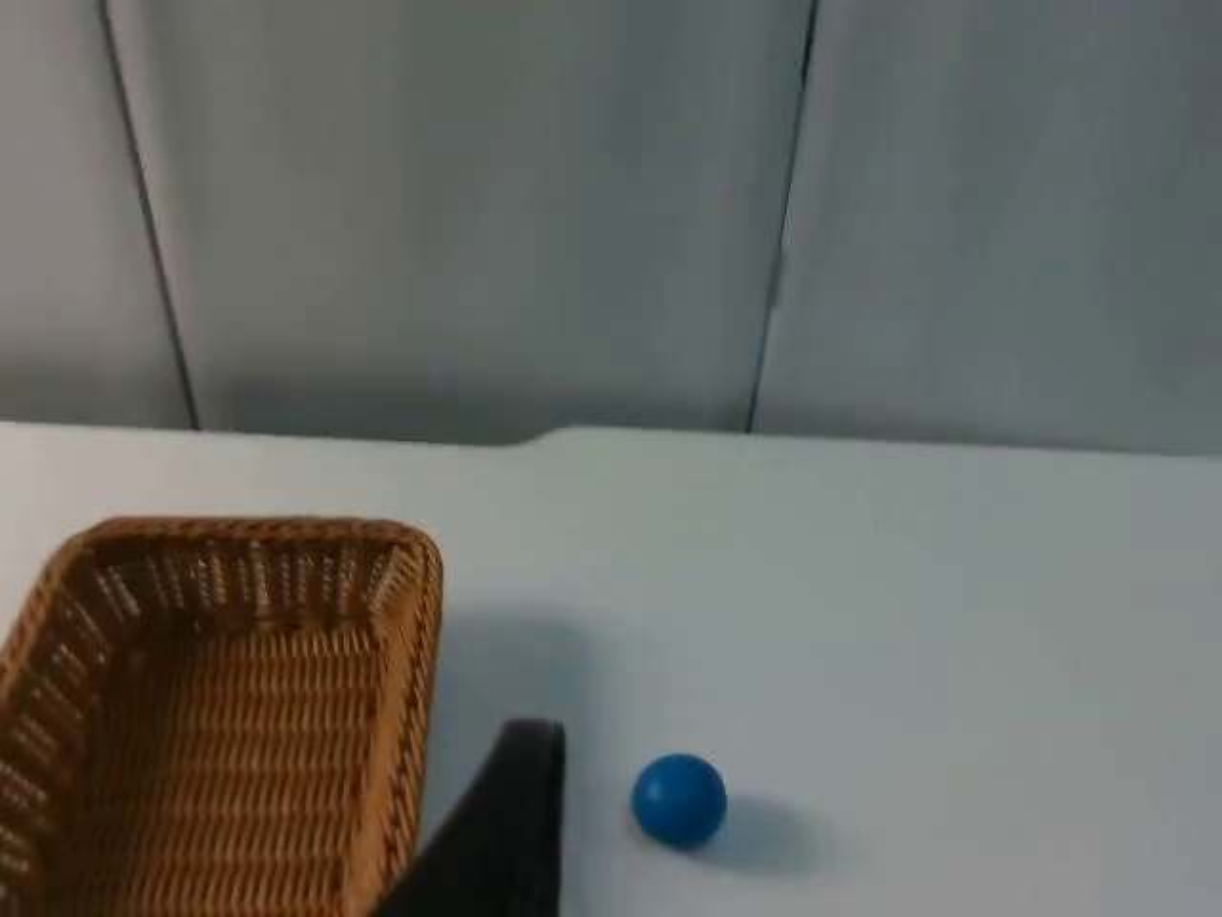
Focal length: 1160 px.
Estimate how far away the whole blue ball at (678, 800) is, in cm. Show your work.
Real size: about 4.3 cm
Edge pixels: (634, 786), (724, 816)
Size in pixels = sqrt((724 - 634)^2 + (816 - 786)^2) = 95 px
Depth = focal length * real size / size in pixels = 1160 * 4.3 / 95 = 52.5 cm
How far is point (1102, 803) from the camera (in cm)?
56.8
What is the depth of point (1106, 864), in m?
0.54
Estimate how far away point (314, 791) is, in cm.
54.6
